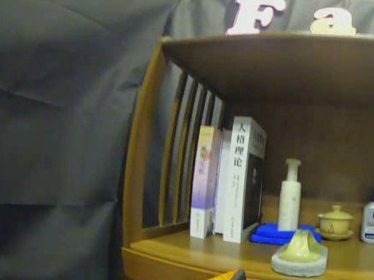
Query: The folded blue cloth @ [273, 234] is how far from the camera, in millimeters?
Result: 471 millimeters.
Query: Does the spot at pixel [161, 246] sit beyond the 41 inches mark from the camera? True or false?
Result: False.
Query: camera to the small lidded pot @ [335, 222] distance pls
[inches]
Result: 18.6 inches.
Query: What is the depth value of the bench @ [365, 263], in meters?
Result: 0.314 meters.
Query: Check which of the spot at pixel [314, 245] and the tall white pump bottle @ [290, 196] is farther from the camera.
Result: The tall white pump bottle @ [290, 196].
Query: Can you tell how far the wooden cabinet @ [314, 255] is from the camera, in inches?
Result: 11.8 inches.
